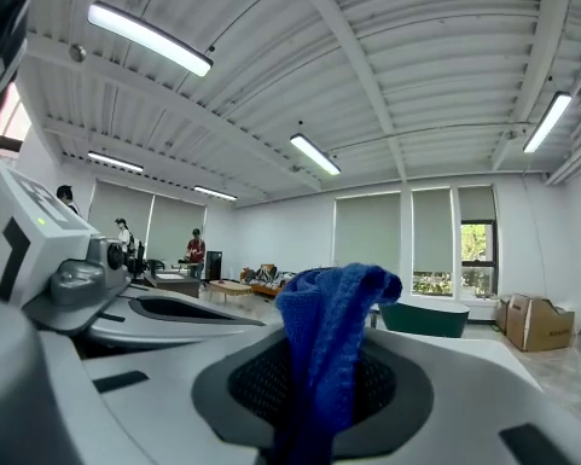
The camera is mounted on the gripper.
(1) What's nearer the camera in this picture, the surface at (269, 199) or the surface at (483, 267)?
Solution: The surface at (483, 267).
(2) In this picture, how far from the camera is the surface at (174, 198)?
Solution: Approx. 4.97 m.
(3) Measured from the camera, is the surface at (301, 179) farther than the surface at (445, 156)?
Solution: Yes.
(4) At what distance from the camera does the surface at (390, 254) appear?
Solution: Approx. 3.40 m.
